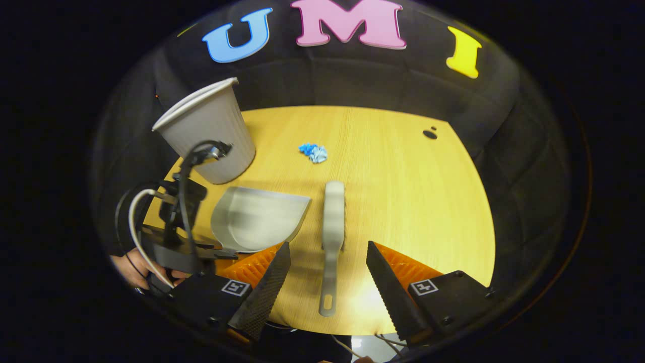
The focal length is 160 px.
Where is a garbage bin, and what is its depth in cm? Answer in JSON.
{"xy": [211, 136], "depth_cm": 24.1}
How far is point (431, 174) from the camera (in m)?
0.339
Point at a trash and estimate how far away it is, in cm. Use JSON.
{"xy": [313, 152], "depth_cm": 39.1}
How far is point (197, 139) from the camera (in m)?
0.219
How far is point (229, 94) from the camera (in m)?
0.225
